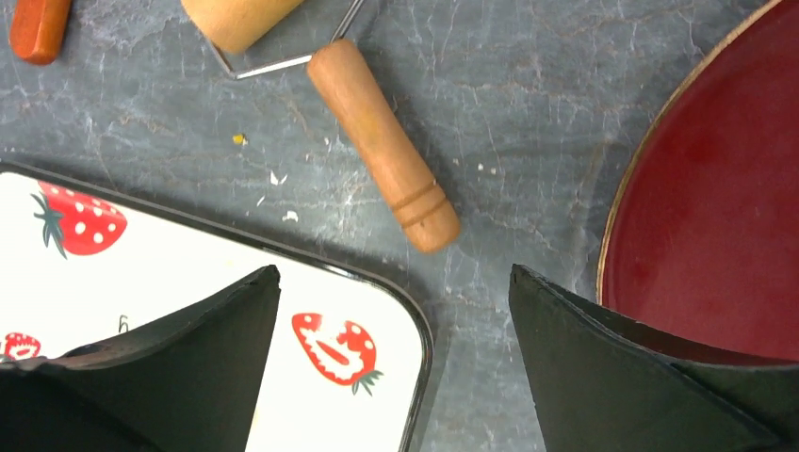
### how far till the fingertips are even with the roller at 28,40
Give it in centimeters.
16.7 centimeters

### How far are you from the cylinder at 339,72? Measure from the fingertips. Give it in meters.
0.106 meters

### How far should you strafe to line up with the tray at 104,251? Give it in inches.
left 8.3 inches

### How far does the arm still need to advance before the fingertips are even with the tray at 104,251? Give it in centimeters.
8.9 centimeters

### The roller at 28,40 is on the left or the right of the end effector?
left

